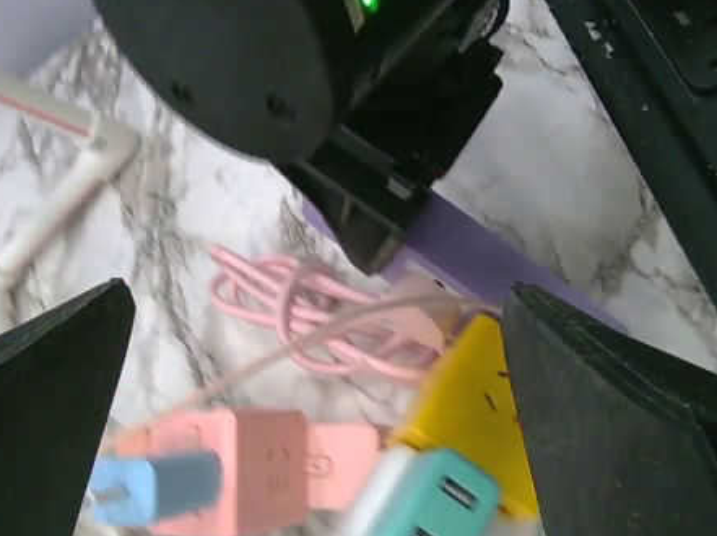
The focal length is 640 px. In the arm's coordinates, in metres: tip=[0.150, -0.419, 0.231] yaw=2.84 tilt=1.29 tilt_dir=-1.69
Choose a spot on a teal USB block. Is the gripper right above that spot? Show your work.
Teal USB block: at (433, 523)
Where the gripper would land: (566, 386)
Error right in the picture ≈ -0.018 m
Error up in the picture ≈ -0.055 m
Picture right, in the arm's axes = (cos(yaw), sin(yaw)) = (cos(2.84), sin(2.84)) = (-0.955, 0.297)
Picture up, in the arm's axes = (-sin(yaw), cos(yaw)) = (-0.297, -0.955)
Move = error right · picture right + error up · picture up = -0.018 · (-0.955, 0.297) + (-0.055) · (-0.297, -0.955) = (0.034, 0.047) m
Goal = tip + move = (0.150, -0.419) + (0.034, 0.047) = (0.184, -0.372) m
Length of the move = √(0.034² + 0.047²) = 0.058 m
Lined up (within 0.02 m)? 0.058 ≥ 0.02, so no
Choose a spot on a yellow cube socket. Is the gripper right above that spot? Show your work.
Yellow cube socket: at (465, 413)
Where the gripper would land: (566, 386)
Error right in the picture ≈ -0.015 m
Error up in the picture ≈ -0.017 m
Picture right, in the arm's axes = (cos(yaw), sin(yaw)) = (cos(2.84), sin(2.84)) = (-0.955, 0.297)
Picture up, in the arm's axes = (-sin(yaw), cos(yaw)) = (-0.297, -0.955)
Move = error right · picture right + error up · picture up = -0.015 · (-0.955, 0.297) + (-0.017) · (-0.297, -0.955) = (0.019, 0.012) m
Goal = tip + move = (0.150, -0.419) + (0.019, 0.012) = (0.169, -0.407) m
Length of the move = √(0.019² + 0.012²) = 0.022 m
Lined up (within 0.02 m)? 0.022 ≥ 0.02, so no
